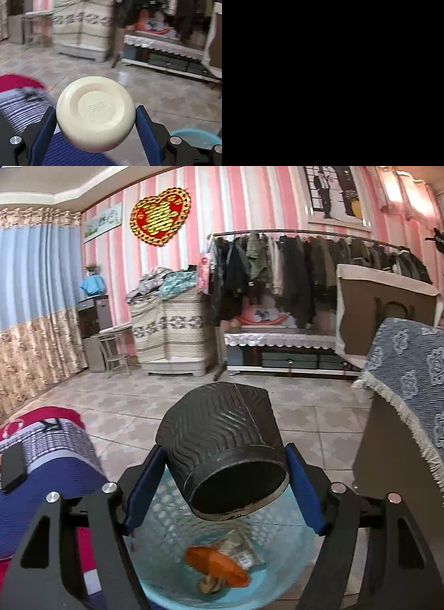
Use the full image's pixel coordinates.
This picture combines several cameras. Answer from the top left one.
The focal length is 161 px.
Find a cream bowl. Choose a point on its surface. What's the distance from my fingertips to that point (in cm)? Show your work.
Where the fingertips would meet: at (94, 111), depth ≈ 13.1 cm
Cream bowl: at (95, 113), depth ≈ 10.9 cm
Ahead = object depth - fingertip depth = 10.9 - 13.1 = -2.2 cm
Right of the fingertips ≈ 0.0 cm
Down from the fingertips ≈ -0.4 cm
Straight-line distance = sqrt(ahead^2 + right^2 + down^2) = sqrt((-2.2)^2 + 0.0^2 + (-0.4)^2) = 2.2 cm
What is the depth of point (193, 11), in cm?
139.2
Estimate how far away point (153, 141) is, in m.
0.075
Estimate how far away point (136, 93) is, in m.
1.432
